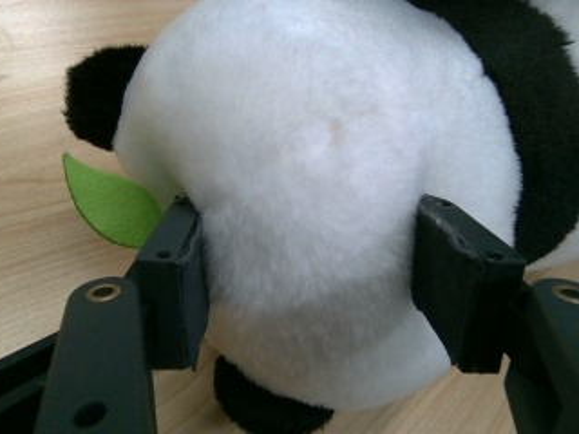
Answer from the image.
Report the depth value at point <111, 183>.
121 mm

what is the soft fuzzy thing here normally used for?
it's normally used for playing with or cuddling.

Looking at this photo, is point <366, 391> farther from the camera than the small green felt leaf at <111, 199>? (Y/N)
N

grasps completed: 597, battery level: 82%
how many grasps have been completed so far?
597 grasps have been completed.

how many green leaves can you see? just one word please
one

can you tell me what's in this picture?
a black and white plush toy, which looks like a panda, lies on a wood-grain surface between two black gripper jaws.

